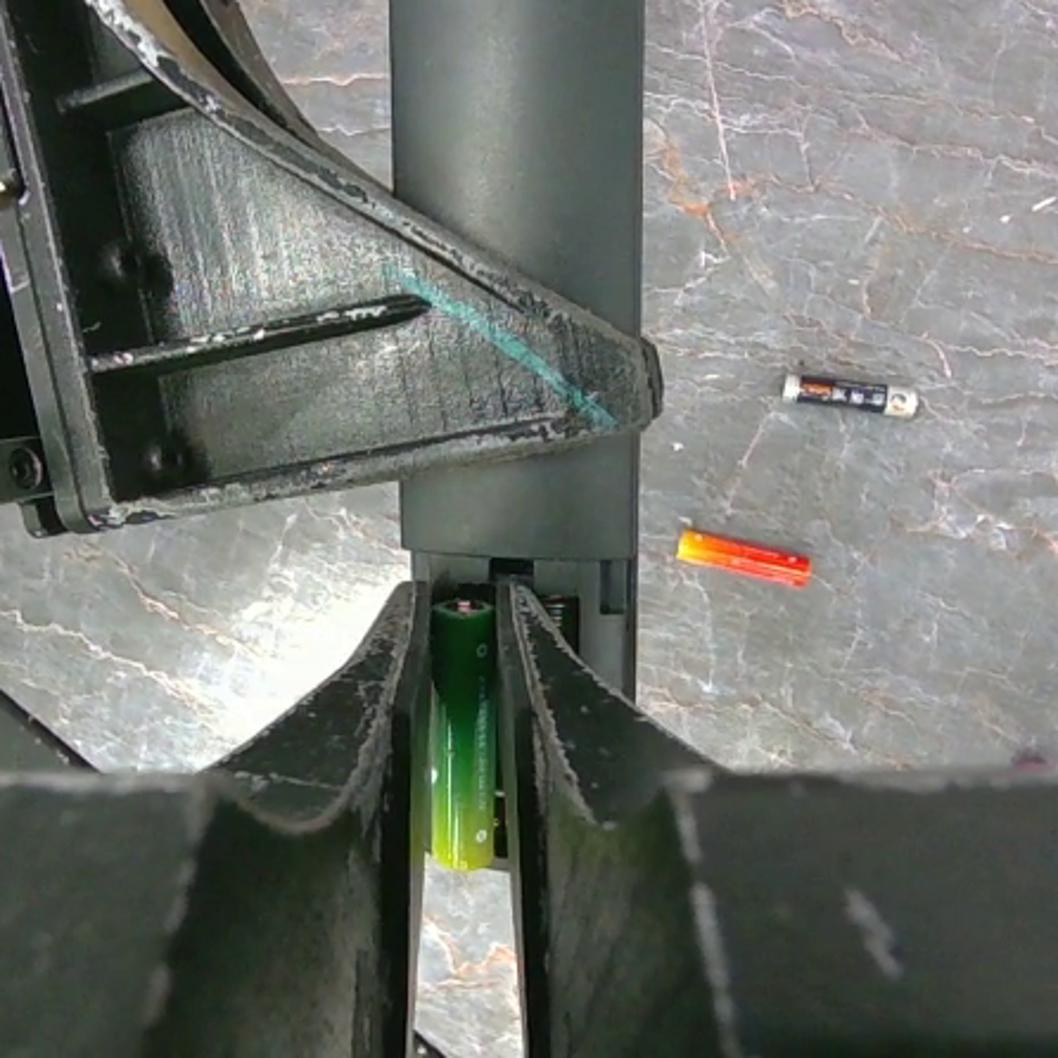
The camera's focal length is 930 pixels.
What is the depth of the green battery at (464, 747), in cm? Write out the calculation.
Real size ~ 4.0 cm
Edge pixels: (464, 601), (464, 869)
Size in the image = 869 - 601 = 268 px
Distance = focal length * real size / size in the image = 930 * 4.0 / 268 = 13.9 cm
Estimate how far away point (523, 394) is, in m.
0.133
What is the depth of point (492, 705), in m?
0.136
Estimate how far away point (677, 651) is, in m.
0.315
